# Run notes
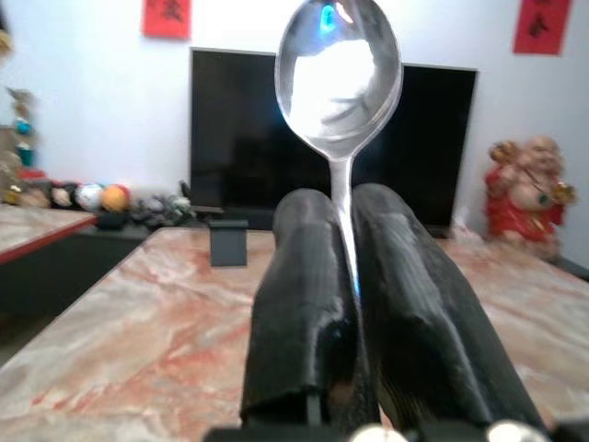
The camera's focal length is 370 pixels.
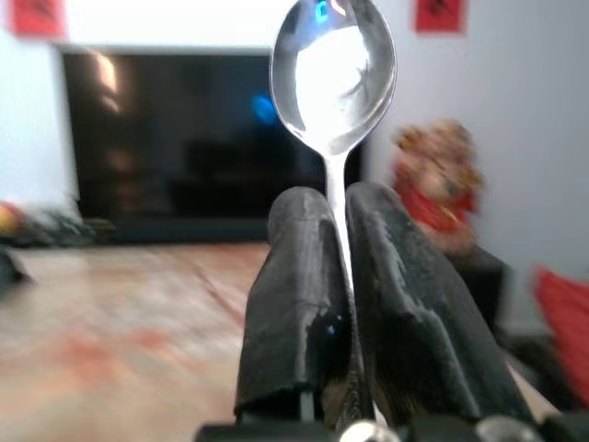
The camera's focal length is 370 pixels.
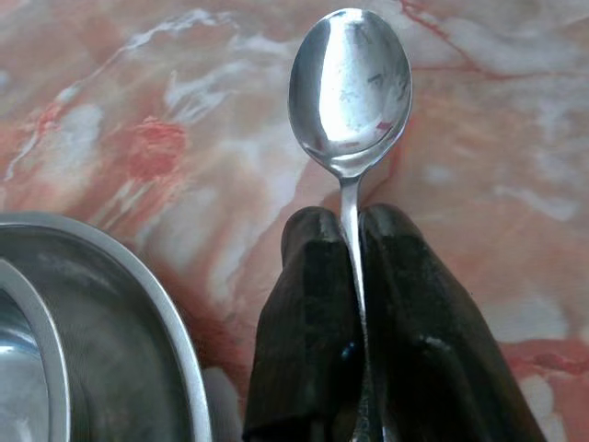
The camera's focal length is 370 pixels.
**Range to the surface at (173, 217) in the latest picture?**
About 17.6 centimetres

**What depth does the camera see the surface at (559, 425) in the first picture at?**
About 6.2 centimetres

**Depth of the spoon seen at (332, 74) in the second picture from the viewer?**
About 11.1 centimetres

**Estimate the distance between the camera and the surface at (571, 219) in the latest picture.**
About 14.6 centimetres

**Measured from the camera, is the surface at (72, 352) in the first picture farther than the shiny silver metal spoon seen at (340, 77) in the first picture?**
Yes

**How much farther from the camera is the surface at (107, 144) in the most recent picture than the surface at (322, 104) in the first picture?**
9.6 centimetres

